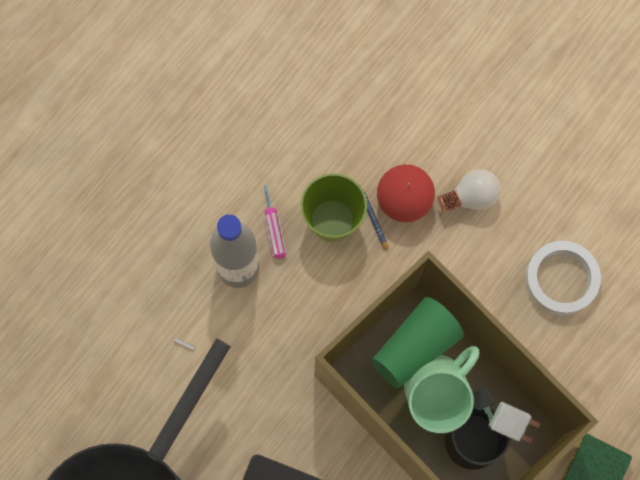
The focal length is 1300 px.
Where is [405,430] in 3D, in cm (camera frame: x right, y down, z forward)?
(11.7, 26.0, 177.5)

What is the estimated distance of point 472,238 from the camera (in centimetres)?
184.4

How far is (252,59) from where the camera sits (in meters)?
1.905

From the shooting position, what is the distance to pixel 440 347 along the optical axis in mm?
1650

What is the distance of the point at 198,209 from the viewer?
1849 mm

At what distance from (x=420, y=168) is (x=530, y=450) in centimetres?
41.5

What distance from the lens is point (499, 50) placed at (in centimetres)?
191.3

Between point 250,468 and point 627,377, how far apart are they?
0.534 m

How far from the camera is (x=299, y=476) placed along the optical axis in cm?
175.3

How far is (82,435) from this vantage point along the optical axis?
1.771 m

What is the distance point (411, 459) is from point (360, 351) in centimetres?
22.9

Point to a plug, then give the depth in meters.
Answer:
(512, 422), 1.654 meters

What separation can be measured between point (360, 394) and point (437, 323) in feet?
0.657

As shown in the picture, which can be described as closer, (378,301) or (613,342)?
(378,301)

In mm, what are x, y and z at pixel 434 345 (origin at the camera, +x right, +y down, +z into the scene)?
(145, 133, 1643)

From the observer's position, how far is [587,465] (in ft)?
5.722

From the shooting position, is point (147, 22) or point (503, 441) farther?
point (147, 22)

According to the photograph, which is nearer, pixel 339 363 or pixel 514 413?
pixel 514 413
